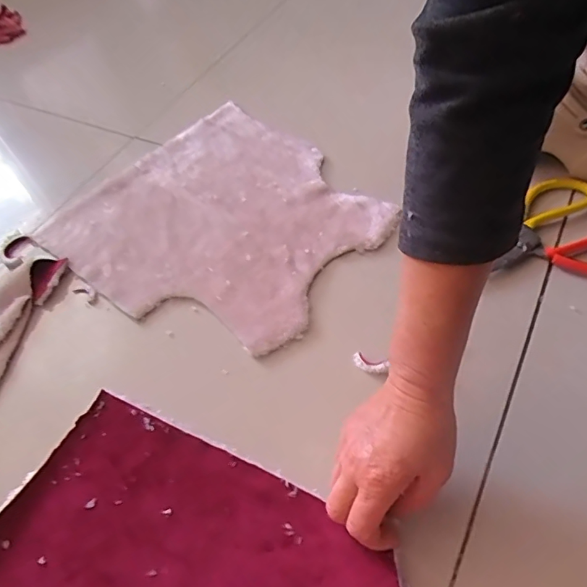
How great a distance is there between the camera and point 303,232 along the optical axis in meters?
0.552

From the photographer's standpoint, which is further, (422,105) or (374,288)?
(374,288)

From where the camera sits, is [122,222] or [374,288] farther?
[122,222]

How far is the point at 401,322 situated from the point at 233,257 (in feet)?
0.844

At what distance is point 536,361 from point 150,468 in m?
0.354

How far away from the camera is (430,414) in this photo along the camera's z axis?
0.330 meters

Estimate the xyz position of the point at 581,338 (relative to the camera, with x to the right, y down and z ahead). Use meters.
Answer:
(0.267, 0.042, 0.443)

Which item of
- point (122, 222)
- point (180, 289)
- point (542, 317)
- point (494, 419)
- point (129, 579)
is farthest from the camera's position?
point (122, 222)

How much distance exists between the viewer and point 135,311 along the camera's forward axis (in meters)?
0.508

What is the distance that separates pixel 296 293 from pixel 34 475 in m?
0.287

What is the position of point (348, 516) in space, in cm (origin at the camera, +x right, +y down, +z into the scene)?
(3.9, 15.9, 34.1)

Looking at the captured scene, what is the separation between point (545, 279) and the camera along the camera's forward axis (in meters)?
0.484

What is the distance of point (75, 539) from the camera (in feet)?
1.209

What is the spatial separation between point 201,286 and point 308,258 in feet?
0.397

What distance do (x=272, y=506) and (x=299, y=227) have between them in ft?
1.011

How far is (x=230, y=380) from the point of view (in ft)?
1.506

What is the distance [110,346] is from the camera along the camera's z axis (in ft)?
1.599

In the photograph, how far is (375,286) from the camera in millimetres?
501

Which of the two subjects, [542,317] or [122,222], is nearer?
[542,317]

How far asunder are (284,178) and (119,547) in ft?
1.414

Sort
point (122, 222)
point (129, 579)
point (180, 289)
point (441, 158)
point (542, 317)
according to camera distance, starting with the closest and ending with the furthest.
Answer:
1. point (441, 158)
2. point (129, 579)
3. point (542, 317)
4. point (180, 289)
5. point (122, 222)

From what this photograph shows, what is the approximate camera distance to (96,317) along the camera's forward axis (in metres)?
0.513

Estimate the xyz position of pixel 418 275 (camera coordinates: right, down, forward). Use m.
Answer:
(0.084, -0.012, 0.323)
